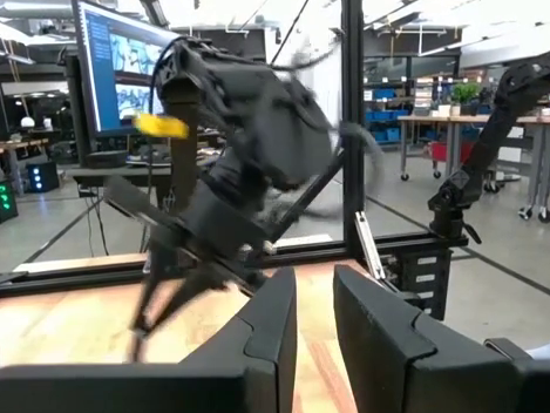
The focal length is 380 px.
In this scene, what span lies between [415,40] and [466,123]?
6.208 ft

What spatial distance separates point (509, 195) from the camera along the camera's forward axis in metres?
4.42

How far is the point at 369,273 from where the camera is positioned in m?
0.75

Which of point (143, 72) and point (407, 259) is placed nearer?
point (407, 259)

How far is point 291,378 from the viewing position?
81mm

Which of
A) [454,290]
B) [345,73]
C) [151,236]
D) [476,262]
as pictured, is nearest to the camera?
[151,236]

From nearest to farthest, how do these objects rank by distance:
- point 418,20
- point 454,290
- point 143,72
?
point 143,72 < point 454,290 < point 418,20

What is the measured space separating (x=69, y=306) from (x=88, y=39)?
916 millimetres

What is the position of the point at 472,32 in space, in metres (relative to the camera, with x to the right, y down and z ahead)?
(2.827, -2.498, 5.431)

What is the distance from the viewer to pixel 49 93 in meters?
5.51

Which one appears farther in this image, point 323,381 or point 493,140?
point 493,140

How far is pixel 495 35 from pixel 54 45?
627.6cm

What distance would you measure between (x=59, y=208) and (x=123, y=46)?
404.5 centimetres

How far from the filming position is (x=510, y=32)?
5262 millimetres

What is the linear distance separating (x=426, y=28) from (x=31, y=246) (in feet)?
18.66

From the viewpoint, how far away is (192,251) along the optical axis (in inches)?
12.63

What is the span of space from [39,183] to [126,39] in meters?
4.88

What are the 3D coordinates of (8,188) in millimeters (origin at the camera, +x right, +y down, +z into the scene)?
(-3019, -205, 4269)

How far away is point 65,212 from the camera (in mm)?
4453

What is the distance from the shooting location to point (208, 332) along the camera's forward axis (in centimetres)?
57.0

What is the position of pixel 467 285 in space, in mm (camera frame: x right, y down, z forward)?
(1210, 499, 2370)

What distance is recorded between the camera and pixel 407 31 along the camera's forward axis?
5510 millimetres
